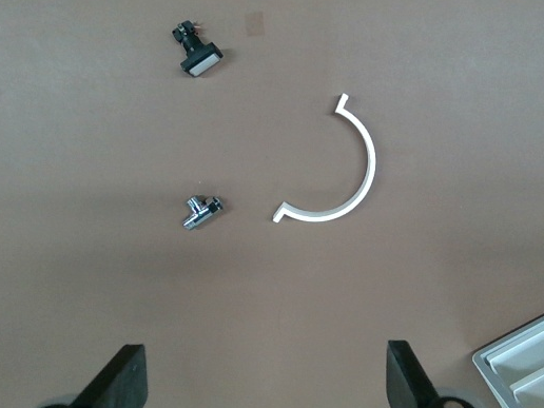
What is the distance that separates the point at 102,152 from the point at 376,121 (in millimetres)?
380

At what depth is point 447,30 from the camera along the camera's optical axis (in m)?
0.512

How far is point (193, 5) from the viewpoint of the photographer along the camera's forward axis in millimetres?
530

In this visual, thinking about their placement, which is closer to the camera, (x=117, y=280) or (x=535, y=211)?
(x=535, y=211)

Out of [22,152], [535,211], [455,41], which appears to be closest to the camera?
[455,41]

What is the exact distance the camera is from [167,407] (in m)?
0.656

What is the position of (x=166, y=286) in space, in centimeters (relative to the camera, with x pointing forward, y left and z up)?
(61.4, 15.6, -12.1)

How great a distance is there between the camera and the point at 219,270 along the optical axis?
1.977 feet

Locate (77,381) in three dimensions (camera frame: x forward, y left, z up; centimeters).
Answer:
(65.8, 30.4, -27.8)

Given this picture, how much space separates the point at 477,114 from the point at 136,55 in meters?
0.462

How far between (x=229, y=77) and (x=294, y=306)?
0.338m

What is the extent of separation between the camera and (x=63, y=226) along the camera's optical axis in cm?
60.6

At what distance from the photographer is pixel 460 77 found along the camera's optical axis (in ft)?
1.715

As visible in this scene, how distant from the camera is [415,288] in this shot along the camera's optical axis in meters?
0.587

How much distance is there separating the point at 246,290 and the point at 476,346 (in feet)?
1.165

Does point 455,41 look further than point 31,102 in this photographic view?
No

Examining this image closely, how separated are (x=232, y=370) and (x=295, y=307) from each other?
144mm

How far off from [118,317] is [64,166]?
237mm

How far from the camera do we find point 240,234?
0.589 meters

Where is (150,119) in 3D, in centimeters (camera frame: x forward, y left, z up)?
(56.5, 16.6, 11.5)

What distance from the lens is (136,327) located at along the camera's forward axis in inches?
24.85

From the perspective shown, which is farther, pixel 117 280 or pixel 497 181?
pixel 117 280

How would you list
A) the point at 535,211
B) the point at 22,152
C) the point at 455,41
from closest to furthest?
the point at 455,41 < the point at 535,211 < the point at 22,152
